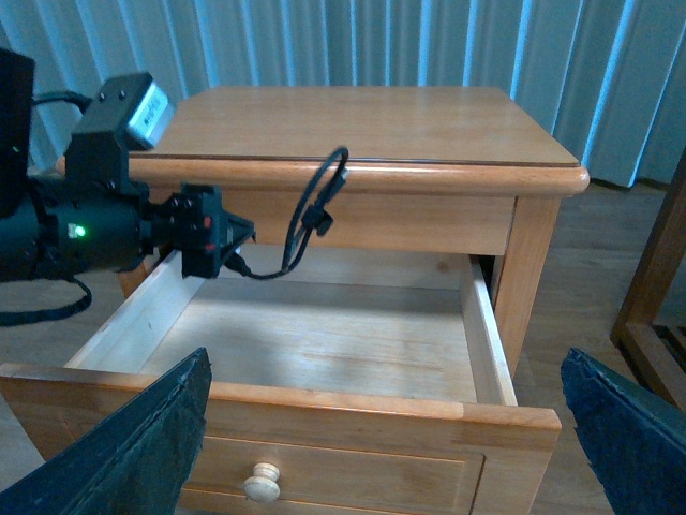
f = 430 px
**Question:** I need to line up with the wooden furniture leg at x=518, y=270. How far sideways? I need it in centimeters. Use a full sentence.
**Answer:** Lining my fingers up with the wooden furniture leg at x=518, y=270 takes a sideways move of 16.0 cm to the right.

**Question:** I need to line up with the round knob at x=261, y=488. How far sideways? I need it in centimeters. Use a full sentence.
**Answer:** Lining my fingers up with the round knob at x=261, y=488 takes a sideways move of 6.4 cm to the left.

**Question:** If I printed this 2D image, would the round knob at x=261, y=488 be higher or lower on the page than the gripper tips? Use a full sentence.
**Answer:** In the 2D image, the round knob at x=261, y=488 appears lower than the gripper tips.

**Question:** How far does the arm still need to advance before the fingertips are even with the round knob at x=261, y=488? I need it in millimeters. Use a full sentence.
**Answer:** The round knob at x=261, y=488 lies ahead of the gripper tips, along the gripper axis, by 94 mm.

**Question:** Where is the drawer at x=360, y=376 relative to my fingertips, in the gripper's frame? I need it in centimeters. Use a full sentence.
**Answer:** In the end effector's own frame, reaching the drawer at x=360, y=376 takes a move of 0.8 cm to the right, 24.1 cm down and 23.5 cm forward.

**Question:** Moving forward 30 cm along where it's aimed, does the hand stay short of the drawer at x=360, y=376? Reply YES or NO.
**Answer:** NO

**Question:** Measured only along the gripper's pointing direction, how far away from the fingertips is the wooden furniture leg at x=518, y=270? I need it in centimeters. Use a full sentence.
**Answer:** The axial distance from the jaws to the wooden furniture leg at x=518, y=270 is 27.8 cm.

